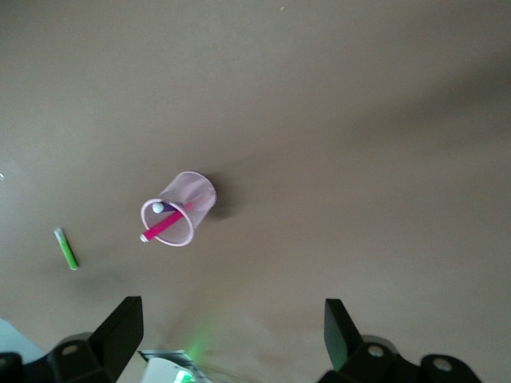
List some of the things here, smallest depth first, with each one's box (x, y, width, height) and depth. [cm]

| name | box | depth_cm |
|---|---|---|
| blue marker | [152, 201, 24, 13] | 44.6 |
| pink marker | [140, 203, 52, 40] | 48.1 |
| pink pen holder cup | [141, 172, 75, 75] | 49.4 |
| green marker | [54, 228, 24, 42] | 74.6 |

